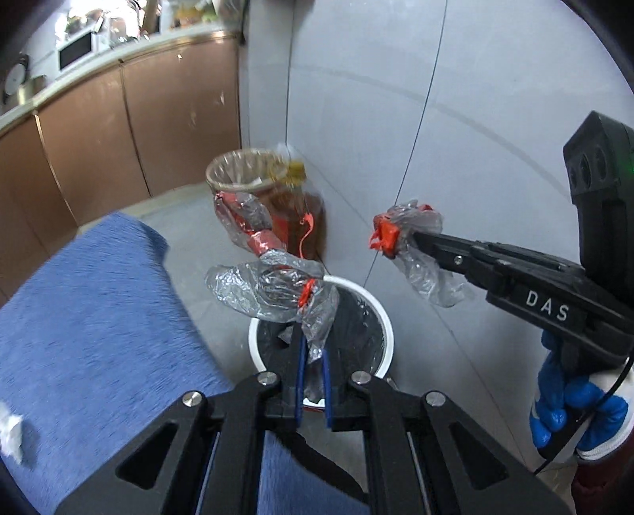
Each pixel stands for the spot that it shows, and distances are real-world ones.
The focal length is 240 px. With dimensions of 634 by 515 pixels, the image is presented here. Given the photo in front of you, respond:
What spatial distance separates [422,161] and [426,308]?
0.267 meters

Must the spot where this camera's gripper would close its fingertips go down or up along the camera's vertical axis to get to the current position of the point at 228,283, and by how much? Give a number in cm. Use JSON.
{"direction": "up", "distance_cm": 2.5}

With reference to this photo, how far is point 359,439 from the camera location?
0.493 m

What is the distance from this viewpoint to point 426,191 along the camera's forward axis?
0.343 meters

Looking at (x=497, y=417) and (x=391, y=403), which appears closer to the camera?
(x=391, y=403)

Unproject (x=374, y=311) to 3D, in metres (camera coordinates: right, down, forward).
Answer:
(0.112, 0.084, 0.440)

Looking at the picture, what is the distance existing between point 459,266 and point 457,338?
13.62 inches

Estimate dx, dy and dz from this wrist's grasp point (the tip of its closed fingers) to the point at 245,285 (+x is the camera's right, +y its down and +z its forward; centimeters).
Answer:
(-4.0, -2.4, 0.9)

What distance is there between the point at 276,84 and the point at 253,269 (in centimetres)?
79.8

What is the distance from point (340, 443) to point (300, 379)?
1.872ft

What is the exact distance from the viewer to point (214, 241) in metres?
0.870

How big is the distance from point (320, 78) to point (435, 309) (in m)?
0.604

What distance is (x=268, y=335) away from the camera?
1.433ft

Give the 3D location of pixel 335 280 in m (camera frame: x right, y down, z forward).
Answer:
(0.041, 0.026, 0.468)

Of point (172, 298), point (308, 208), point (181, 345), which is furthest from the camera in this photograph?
point (308, 208)

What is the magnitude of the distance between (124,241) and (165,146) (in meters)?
0.804

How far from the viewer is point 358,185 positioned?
51.6cm

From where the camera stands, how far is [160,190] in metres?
0.893

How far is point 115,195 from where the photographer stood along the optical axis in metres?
0.779

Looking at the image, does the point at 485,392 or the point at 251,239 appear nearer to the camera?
the point at 251,239

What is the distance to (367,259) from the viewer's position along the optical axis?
57.4 centimetres

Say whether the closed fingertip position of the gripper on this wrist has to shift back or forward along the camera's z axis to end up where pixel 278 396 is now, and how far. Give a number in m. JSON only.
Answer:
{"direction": "back", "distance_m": 0.057}

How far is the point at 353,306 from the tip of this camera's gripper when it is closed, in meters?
0.353

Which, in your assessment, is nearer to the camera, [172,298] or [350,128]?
[172,298]

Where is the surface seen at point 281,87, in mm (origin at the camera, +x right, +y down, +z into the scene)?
(-112, -609, 657)

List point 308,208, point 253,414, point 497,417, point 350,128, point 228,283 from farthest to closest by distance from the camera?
point 308,208 → point 350,128 → point 497,417 → point 228,283 → point 253,414

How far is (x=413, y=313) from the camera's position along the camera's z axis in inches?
18.37
